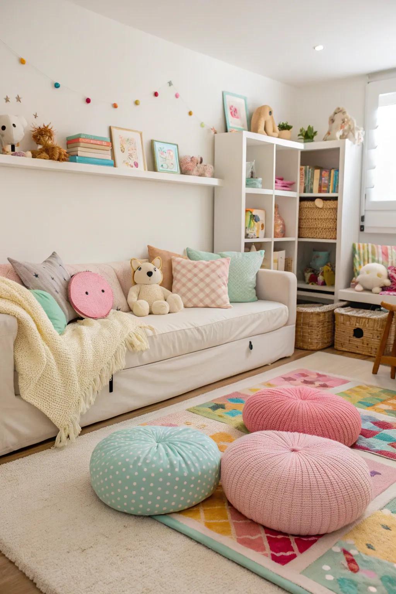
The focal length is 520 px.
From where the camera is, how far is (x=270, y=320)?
3.71 m

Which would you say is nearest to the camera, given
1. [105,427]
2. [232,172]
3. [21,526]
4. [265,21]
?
[21,526]

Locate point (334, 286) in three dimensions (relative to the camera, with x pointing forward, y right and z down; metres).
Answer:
(4.75, 1.25, -0.09)

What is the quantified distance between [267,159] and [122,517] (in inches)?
134

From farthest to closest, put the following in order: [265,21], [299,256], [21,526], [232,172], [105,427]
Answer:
[299,256], [232,172], [265,21], [105,427], [21,526]

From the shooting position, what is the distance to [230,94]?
14.3ft

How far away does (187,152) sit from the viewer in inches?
161

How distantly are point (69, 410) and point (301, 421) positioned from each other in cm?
104

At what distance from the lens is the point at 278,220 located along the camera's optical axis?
479 centimetres

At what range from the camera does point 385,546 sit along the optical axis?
5.49ft

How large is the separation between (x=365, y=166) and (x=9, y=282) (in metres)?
3.51

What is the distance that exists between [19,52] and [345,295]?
10.1 feet

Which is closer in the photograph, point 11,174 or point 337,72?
point 11,174

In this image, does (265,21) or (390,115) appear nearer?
(265,21)

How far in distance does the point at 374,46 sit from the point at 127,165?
2.08 meters

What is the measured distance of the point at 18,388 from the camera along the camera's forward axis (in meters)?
2.27

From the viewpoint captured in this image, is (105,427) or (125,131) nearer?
(105,427)

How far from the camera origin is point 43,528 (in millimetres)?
1779

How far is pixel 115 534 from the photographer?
175cm

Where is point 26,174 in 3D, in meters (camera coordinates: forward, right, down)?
(3.05, -1.00, -0.72)

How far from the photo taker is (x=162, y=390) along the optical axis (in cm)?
293

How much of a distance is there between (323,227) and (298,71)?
4.51 feet

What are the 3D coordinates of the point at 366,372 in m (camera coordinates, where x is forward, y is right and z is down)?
(3.60, 1.17, 0.53)
